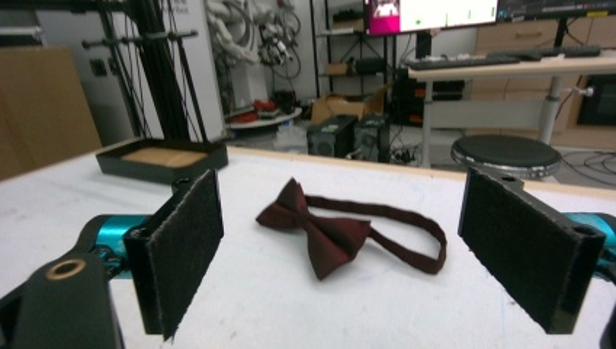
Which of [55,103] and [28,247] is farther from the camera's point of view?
[55,103]

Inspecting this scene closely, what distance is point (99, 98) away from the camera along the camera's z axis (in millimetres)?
2180

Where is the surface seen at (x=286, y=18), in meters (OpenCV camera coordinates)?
(-0.225, -1.670, 3.380)

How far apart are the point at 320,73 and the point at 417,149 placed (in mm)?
1698

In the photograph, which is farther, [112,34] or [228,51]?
[228,51]

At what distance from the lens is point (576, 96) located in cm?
200.6

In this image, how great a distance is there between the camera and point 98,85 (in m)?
2.140

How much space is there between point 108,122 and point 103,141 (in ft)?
0.596

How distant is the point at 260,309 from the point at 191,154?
356 mm

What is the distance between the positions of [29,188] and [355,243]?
19.69 inches

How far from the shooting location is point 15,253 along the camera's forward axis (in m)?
0.307

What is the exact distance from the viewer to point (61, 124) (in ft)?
5.675

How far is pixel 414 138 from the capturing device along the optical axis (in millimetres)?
2546

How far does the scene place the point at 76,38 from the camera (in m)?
2.040

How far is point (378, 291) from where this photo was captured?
0.726ft

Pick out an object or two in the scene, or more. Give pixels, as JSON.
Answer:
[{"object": "tray", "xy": [161, 159]}, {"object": "bow tie", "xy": [334, 234]}]

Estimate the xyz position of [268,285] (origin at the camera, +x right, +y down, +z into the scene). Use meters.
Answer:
(-0.030, 0.083, 0.235)

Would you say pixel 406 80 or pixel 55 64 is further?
pixel 406 80
